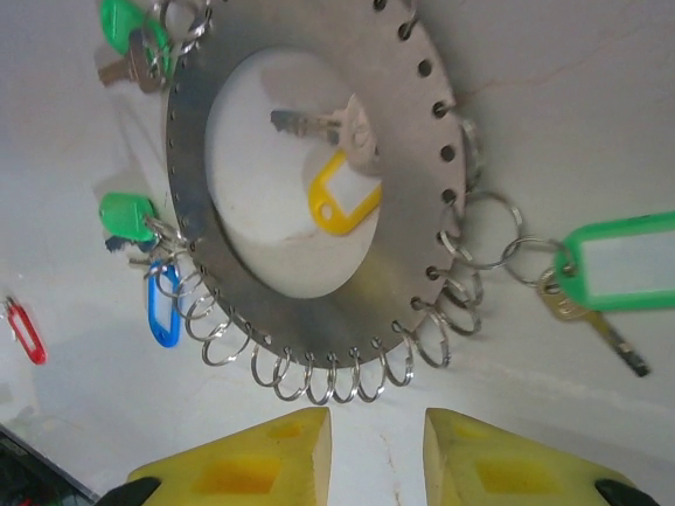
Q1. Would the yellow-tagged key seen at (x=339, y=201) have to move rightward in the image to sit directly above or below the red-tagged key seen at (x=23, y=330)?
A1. no

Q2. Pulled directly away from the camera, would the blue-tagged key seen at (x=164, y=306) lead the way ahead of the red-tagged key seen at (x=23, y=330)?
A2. no

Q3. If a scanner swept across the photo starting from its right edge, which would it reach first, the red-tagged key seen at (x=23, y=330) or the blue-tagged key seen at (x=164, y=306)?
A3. the blue-tagged key

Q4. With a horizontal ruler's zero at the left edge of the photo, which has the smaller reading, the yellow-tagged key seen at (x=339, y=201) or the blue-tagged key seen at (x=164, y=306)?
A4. the blue-tagged key

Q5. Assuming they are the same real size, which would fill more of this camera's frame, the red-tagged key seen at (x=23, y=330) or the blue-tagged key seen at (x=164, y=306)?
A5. the blue-tagged key

